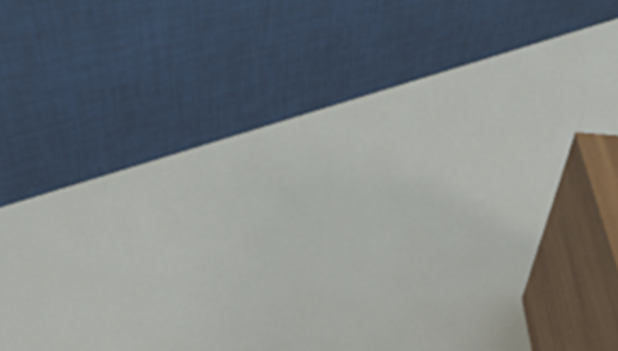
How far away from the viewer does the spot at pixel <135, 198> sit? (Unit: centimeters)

28.8 centimeters

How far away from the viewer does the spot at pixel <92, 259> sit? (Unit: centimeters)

26.7 centimeters

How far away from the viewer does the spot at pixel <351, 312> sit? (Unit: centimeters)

25.4 centimeters

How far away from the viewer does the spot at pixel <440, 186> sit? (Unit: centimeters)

29.9 centimeters

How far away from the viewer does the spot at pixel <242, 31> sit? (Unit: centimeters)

72.6 centimeters

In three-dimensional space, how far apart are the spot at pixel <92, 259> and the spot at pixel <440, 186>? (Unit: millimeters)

118 millimeters

